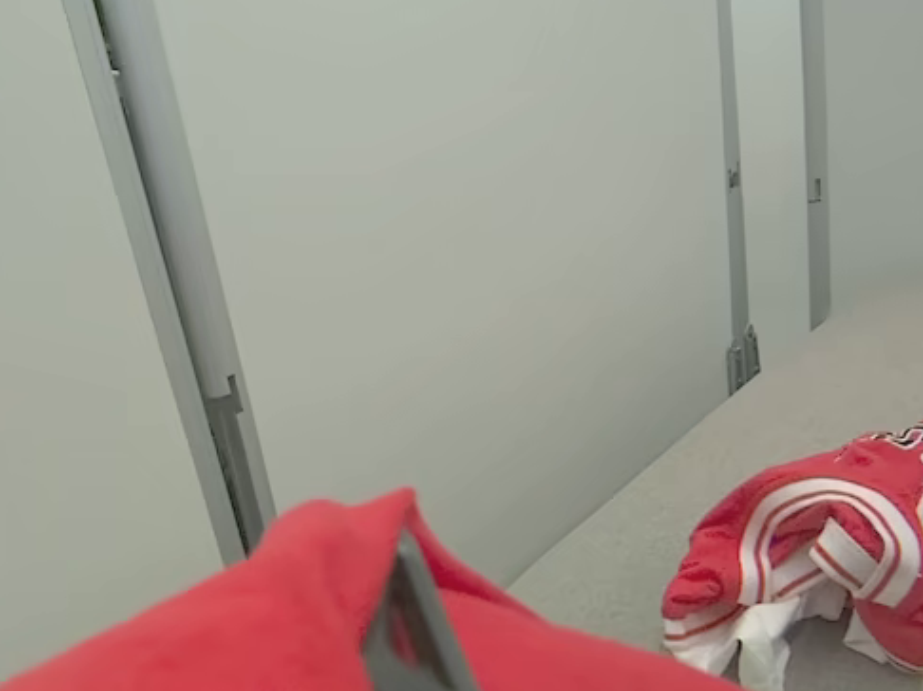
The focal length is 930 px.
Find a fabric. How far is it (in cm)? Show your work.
Location: (880, 530)
Opposite edges: (813, 457), (886, 661)
Size in pixels = sqrt((886 - 813)**2 + (661 - 457)**2) = 217 px
True size ~ 11.4 cm
Depth = focal length * true size / size in pixels = 930 * 11.4 / 217 = 48.9 cm
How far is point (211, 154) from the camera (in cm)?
75.0
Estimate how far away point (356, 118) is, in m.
0.861
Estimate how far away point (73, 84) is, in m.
0.658
